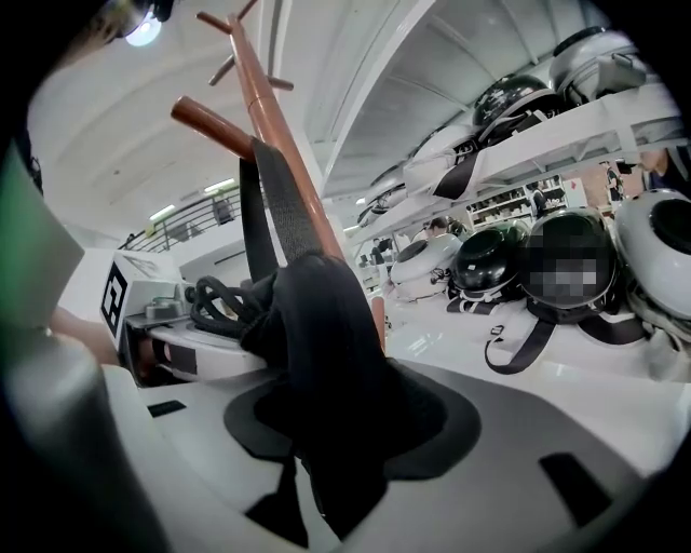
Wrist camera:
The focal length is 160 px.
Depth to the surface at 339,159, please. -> 0.754 m
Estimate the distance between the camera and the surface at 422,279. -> 0.730 m
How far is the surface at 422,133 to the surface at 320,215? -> 1.116 m
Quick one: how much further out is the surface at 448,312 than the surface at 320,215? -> 0.438 m
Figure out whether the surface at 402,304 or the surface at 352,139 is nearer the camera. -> the surface at 352,139
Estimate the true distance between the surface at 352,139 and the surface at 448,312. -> 0.864 m
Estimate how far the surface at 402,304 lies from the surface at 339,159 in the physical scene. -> 0.857 m
